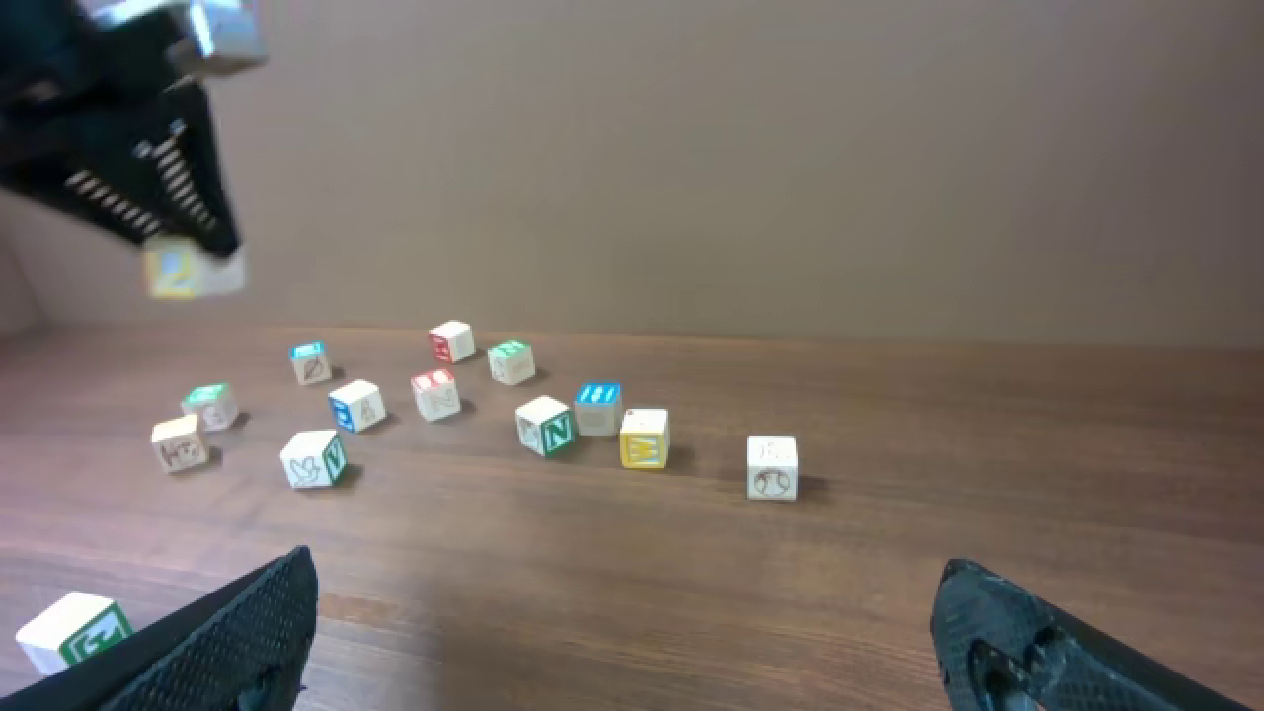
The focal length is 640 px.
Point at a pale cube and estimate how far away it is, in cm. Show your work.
Pixel: (771, 451)
Opposite edges: (772, 437), (772, 498)
Span in the image = 498 - 437 = 61 px
Physical span ≈ 3.8 cm
Distance from the camera = focal length × physical span / span in the image = 640 × 3.8 / 61 = 39.9 cm
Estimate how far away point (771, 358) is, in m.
0.583
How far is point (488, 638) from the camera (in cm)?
32.1
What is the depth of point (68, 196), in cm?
28.3
